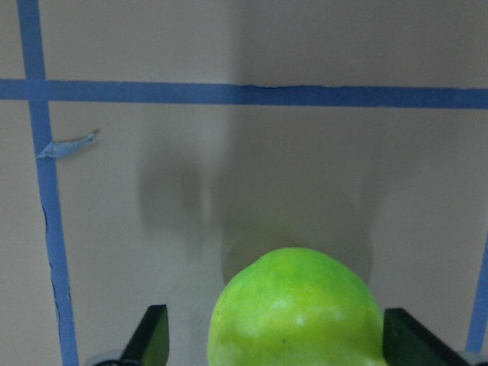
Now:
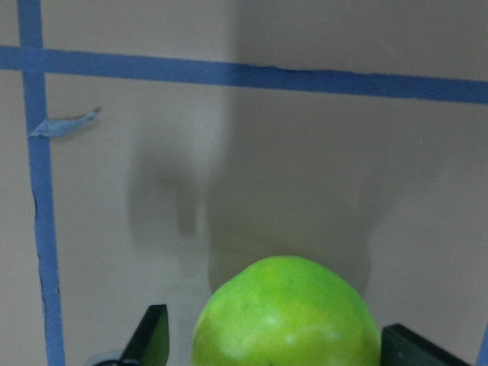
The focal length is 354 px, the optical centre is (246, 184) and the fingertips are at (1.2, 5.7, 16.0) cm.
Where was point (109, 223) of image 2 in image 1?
[115, 231]
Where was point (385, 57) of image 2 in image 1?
[353, 71]
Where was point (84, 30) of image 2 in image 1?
[82, 61]
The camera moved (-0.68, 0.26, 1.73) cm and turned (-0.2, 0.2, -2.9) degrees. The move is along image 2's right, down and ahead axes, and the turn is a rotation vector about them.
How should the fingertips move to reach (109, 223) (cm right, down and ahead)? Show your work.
Same point in image 1: (115, 231)
Lens distortion: small
With the camera's turn undone = (115, 231) rotated by (0.2, -0.2, 2.9) degrees = (111, 223)
Shift in x = 111 - 109 = 2 px, too small to triangulate
Depth by eye: about 17.2 cm
Right of the camera = (x - centre x) * depth / focal length = (109 - 246) * 17.2 / 354 = -6.7 cm
Down from the camera = (y - centre y) * depth / focal length = (223 - 184) * 17.2 / 354 = 1.9 cm
From the fingertips = (right, down, depth) - fingertips = (-6.7, 1.9, 17.2) - (1.2, 5.7, 16.0) = (-7.9, -3.8, 1.2) cm
If I closed now, would that point be between the fingertips? no
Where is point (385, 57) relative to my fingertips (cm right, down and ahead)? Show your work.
Same point in image 1: (353, 71)
Lens distortion: small
With the camera's turn undone = (353, 71) rotated by (0.2, -0.2, 2.9) degrees = (357, 75)
Shift in x = 357 - 385 = -28 px
Pixels from centre = 357 - 246 = 111 px
Depth = (focal length * move right - pixels from centre * move ahead) / shift = (354 * (-0.68) - 111 * 1.73) / (-28) = (-240.72 - 192.03) / (-28) = -432.75 / (-28) = 15.5 cm
Right of the camera = (x - centre x) * depth / focal length = (385 - 246) * 15.5 / 354 = 6.1 cm
Down from the camera = (y - centre y) * depth / focal length = (57 - 184) * 15.5 / 354 = -5.6 cm
From the fingertips = (right, down, depth) - fingertips = (6.1, -5.6, 15.5) - (1.2, 5.7, 16.0) = (4.9, -11.3, -0.5) cm
If I closed now, would that point be between the fingertips? no
